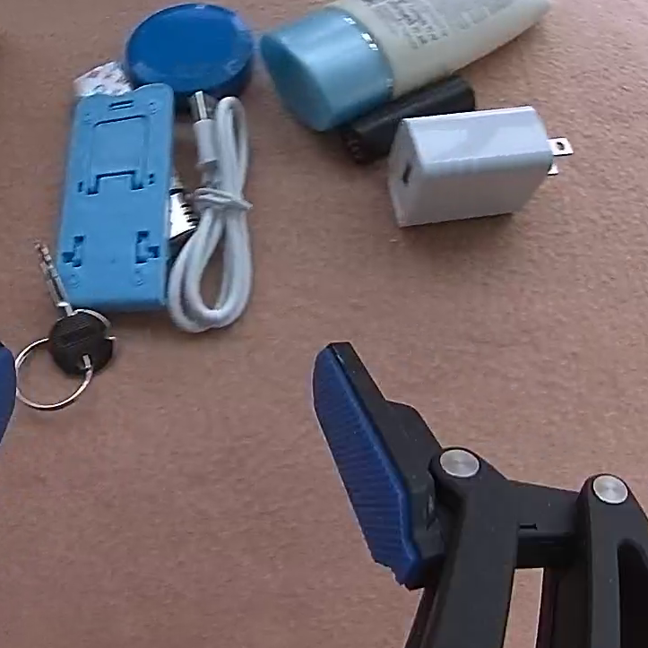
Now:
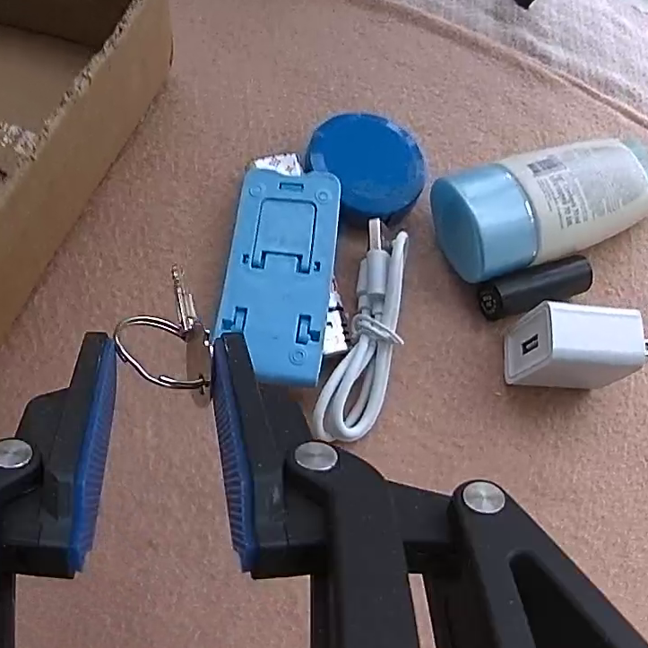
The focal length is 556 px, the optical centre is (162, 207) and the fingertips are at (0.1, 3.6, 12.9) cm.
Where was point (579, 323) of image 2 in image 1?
[454, 134]
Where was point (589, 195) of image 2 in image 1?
[443, 11]
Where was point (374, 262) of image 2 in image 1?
[200, 133]
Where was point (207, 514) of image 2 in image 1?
[88, 436]
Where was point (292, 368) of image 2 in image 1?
[133, 290]
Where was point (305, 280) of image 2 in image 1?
[140, 194]
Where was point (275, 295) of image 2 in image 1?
[112, 216]
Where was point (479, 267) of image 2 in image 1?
[325, 109]
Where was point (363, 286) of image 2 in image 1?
[200, 163]
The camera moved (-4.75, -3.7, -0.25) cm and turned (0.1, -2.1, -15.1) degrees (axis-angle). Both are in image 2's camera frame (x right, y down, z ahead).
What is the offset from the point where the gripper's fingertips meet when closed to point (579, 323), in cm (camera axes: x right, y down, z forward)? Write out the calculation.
In image 1: (454, 134)
Lens distortion: too large to triangulate
Estimated depth ≈ 14.3 cm
Right of the camera ≈ 13.8 cm
Down from the camera ≈ 3.8 cm
From the fingertips = (right, down, depth) − fingertips = (13.8, 3.8, 14.3) − (0.1, 3.6, 12.9) = (13.7, 0.2, 1.4) cm
Between the fingers? no
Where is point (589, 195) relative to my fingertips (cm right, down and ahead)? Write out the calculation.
In image 1: (443, 11)
Lens distortion: too large to triangulate
Estimated depth ≈ 17.7 cm
Right of the camera ≈ 17.4 cm
Down from the camera ≈ -0.5 cm
From the fingertips = (right, down, depth) − fingertips = (17.4, -0.5, 17.7) − (0.1, 3.6, 12.9) = (17.3, -4.1, 4.8) cm
Between the fingers? no
